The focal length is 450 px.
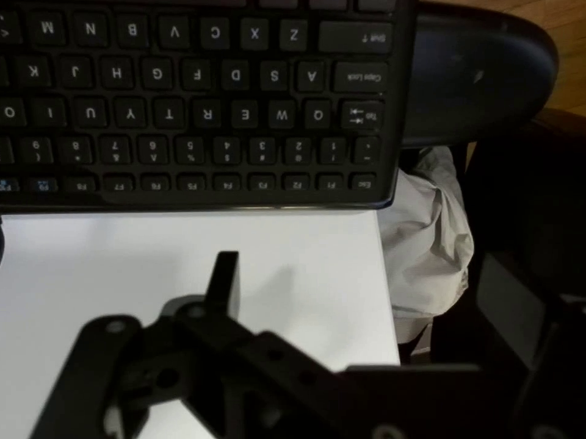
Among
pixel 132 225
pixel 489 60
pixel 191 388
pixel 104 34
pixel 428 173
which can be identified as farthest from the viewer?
pixel 428 173

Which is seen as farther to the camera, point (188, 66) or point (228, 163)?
point (228, 163)

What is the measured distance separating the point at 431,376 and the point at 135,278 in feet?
0.732

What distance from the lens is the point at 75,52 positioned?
0.682 feet

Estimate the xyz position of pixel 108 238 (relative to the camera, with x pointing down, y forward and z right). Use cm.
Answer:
(1.2, 26.6, -11.1)

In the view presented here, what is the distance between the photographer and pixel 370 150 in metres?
0.247

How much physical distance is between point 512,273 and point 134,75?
0.185 meters

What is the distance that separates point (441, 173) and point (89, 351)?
458 millimetres

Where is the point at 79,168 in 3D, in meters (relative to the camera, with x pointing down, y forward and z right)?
(-0.027, 0.230, -0.112)

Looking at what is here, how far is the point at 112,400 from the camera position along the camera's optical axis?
84 millimetres

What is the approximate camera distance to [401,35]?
8.94 inches

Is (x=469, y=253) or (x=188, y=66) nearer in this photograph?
(x=188, y=66)

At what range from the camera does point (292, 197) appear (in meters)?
0.254

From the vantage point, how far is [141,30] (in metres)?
0.207

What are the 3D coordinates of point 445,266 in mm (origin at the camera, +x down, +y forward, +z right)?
(54, 527, 177)

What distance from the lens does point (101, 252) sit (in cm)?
26.9

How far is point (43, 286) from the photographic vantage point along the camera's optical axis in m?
0.271

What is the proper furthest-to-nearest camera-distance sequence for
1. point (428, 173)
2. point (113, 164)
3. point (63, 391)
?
1. point (428, 173)
2. point (113, 164)
3. point (63, 391)

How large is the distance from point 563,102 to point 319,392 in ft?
3.983

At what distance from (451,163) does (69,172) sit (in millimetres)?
420

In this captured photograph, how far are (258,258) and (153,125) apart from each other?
106 millimetres

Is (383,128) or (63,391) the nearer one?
(63,391)

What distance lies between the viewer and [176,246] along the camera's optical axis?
10.81 inches
